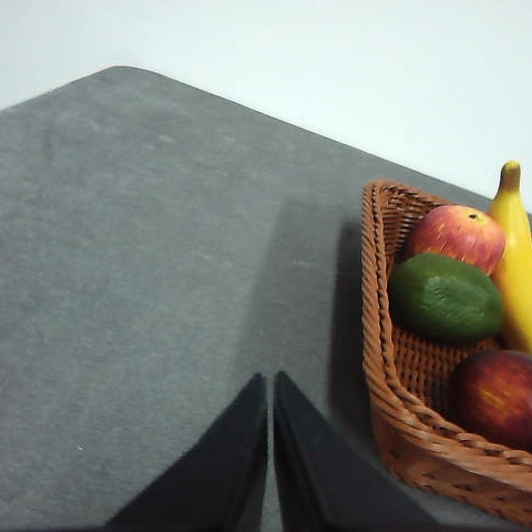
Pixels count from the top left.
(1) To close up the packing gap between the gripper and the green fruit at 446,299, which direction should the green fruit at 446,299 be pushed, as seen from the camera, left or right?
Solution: left
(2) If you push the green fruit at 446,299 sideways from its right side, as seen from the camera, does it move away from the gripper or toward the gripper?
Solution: toward the gripper
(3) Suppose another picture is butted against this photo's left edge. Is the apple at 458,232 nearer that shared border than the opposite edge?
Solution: no
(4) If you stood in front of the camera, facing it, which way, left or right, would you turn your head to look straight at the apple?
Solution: left
